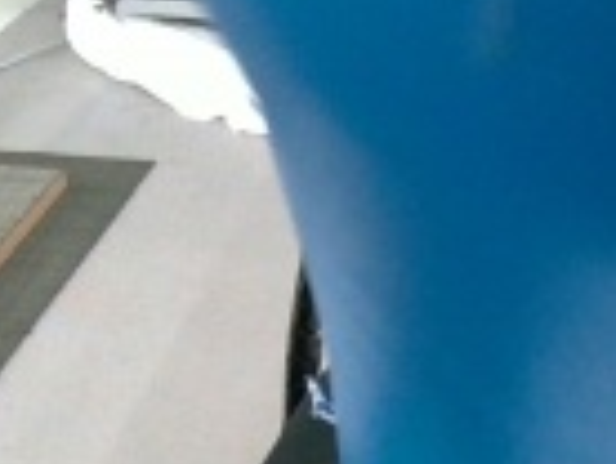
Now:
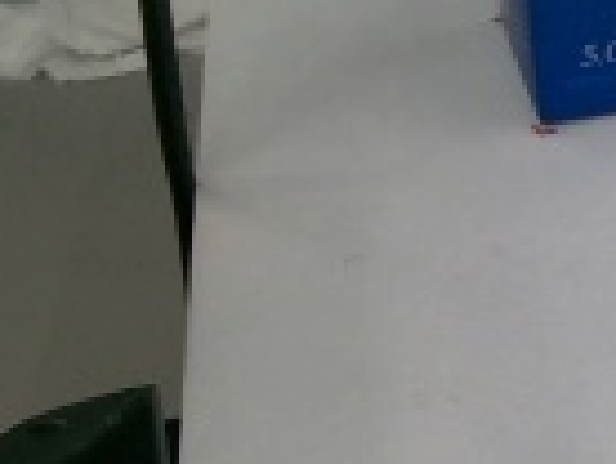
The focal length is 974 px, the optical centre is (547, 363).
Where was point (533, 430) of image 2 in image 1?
out of view
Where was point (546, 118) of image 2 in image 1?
out of view
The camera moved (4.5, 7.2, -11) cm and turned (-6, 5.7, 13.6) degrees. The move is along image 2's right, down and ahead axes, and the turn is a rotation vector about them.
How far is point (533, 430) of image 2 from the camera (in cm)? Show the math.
Same point in image 1: out of view, so can't triangulate
Depth ≈ 30.5 cm
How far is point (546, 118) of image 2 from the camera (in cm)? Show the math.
Same point in image 1: out of view, so can't triangulate
Depth ≈ 40.5 cm
